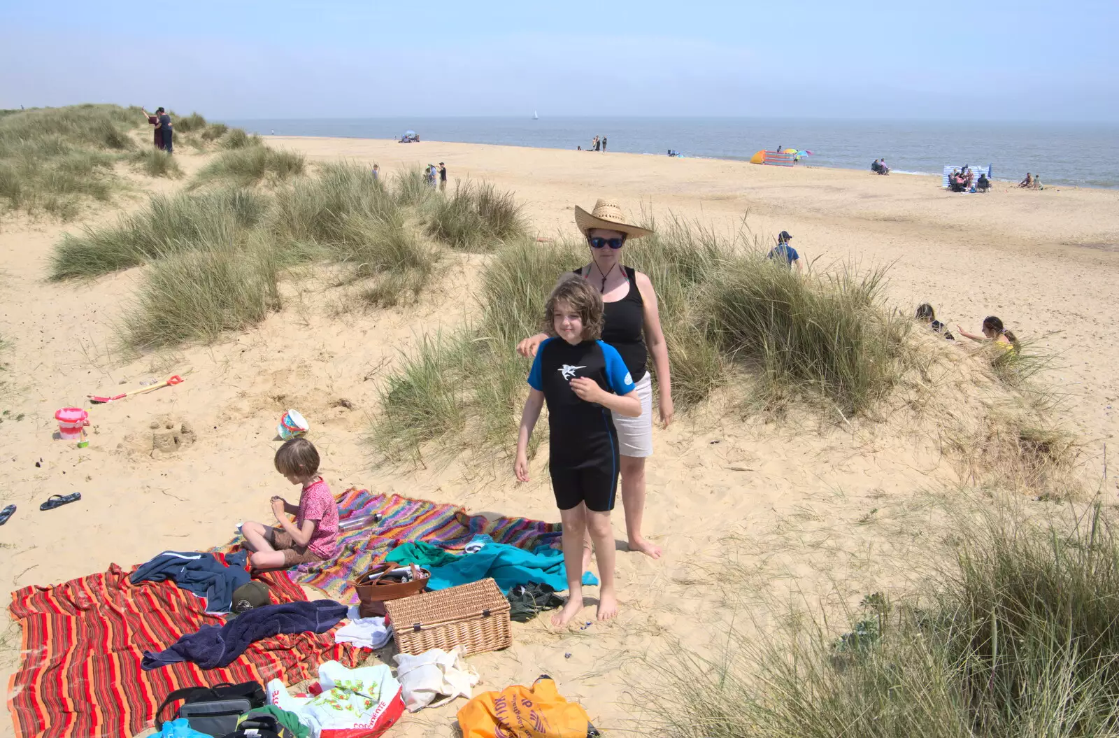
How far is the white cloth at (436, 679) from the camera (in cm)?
317.6
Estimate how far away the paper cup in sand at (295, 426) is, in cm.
611.3
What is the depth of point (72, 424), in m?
6.145
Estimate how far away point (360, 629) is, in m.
3.645
